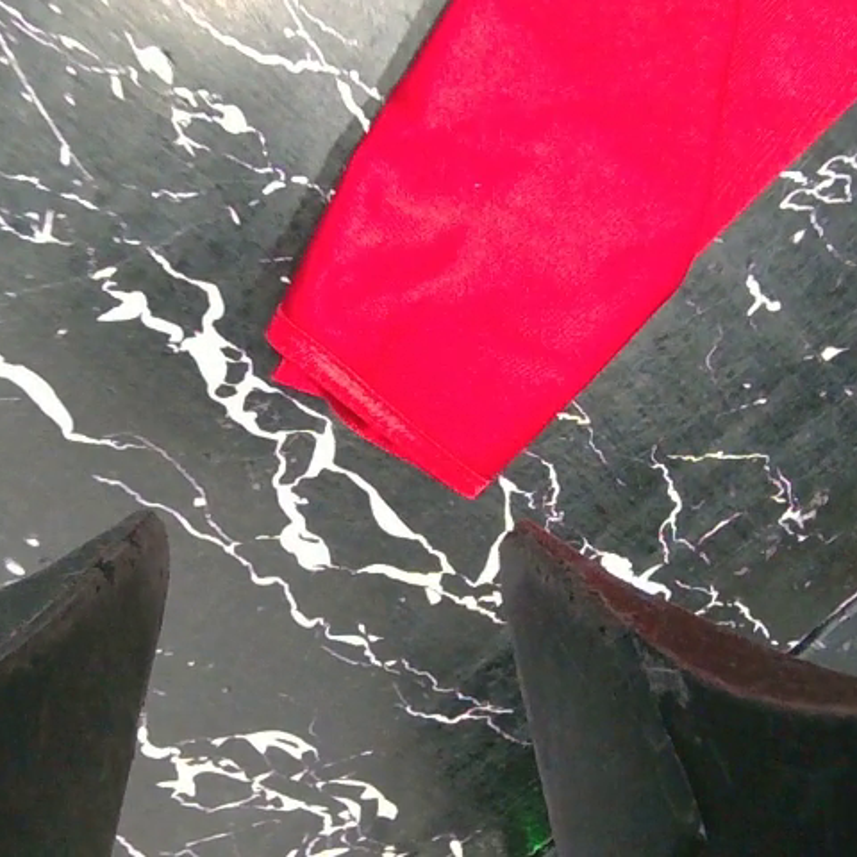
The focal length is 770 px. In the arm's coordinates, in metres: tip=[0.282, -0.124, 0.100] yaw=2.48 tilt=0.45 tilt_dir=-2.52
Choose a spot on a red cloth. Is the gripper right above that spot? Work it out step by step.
Red cloth: pixel (591, 124)
Going straight down, the gripper lands at: (301, 398)
Error right in the image ≈ 0.071 m
Error up in the image ≈ 0.069 m
Image right, in the arm's axes = (cos(yaw), sin(yaw)) = (cos(2.48), sin(2.48)) = (-0.789, 0.614)
Image up, in the arm's axes = (-sin(yaw), cos(yaw)) = (-0.614, -0.789)
Move = error right * image right + error up * image up = 0.071 * (-0.789, 0.614) + 0.069 * (-0.614, -0.789) = (-0.098, -0.011) m
New position = tip + move = (0.282, -0.124) + (-0.098, -0.011) = (0.184, -0.135) m
Length of the move = sqrt((-0.098)^2 + (-0.011)^2) = 0.099 m
Lined up (within 0.02 m)? 0.099 >= 0.02, so no
